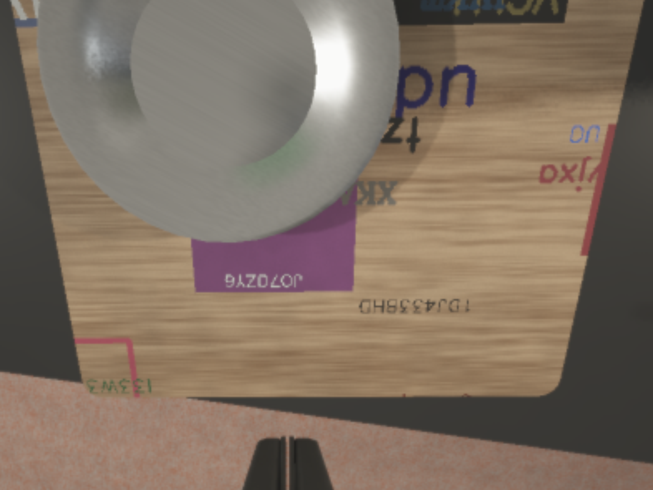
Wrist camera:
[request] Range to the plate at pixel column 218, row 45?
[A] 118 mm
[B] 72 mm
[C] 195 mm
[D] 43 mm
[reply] C
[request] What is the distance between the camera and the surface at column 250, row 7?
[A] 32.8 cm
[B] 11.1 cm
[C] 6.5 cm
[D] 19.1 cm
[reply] D
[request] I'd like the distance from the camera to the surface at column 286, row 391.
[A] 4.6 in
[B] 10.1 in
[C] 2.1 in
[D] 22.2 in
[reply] B
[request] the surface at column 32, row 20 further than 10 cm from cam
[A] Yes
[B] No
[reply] A
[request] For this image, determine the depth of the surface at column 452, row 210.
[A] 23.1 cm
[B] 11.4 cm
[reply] A
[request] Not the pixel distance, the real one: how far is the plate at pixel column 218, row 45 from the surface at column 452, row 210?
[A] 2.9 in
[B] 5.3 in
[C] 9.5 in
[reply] B
